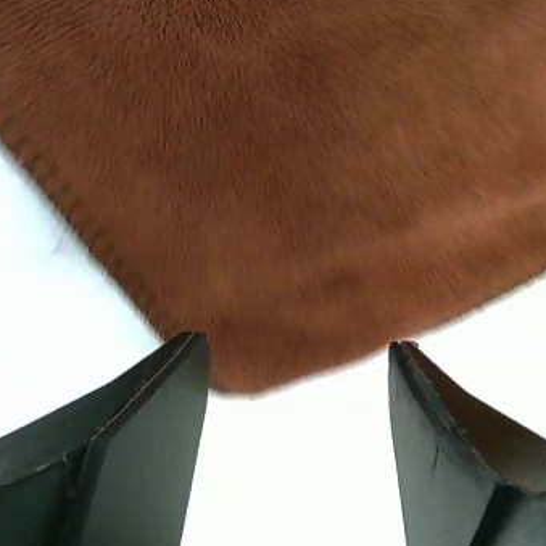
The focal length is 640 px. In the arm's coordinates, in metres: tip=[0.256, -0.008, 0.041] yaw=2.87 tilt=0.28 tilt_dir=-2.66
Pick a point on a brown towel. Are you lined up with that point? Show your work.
Brown towel: pixel (326, 115)
Where the gripper would land: (279, 280)
Offset right in the image: about 0.013 m
Offset up in the image: about 0.047 m
Image right, in the arm's axes = (cos(yaw), sin(yaw)) = (cos(2.87), sin(2.87)) = (-0.963, 0.268)
Image up, in the arm's axes = (-sin(yaw), cos(yaw)) = (-0.268, -0.963)
Move = offset right * image right + offset up * image up = 0.013 * (-0.963, 0.268) + 0.047 * (-0.268, -0.963) = (-0.025, -0.042) m
New position = tip + move = (0.256, -0.008) + (-0.025, -0.042) = (0.231, -0.050) m
Length of the move = sqrt((-0.025)^2 + (-0.042)^2) = 0.049 m
Lined up (within 0.02 m)? 0.049 >= 0.02, so no
